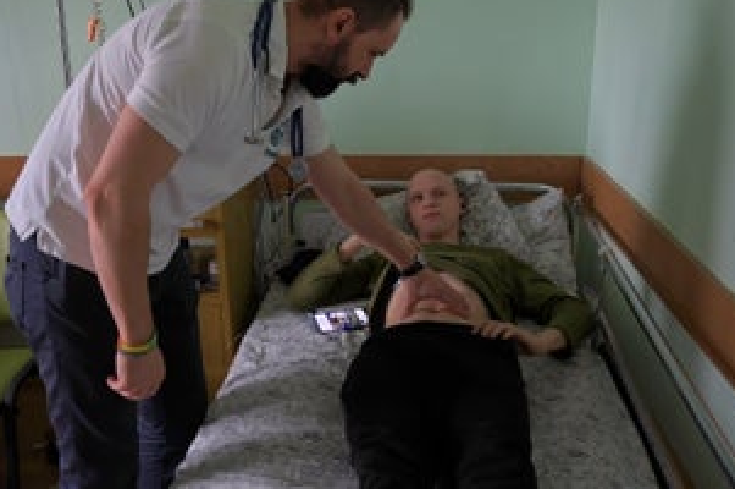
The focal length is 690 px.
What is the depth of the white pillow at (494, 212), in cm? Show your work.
Edge pixels: (479, 169), (528, 262)
True size ≈ 36.5 cm
Size in the image = √((528 − 479)² + (262 − 169)²) = 105 px
Distance from the camera = focal length × true size ÷ size in the image = 690 × 36.5 ÷ 105 = 239.9 cm
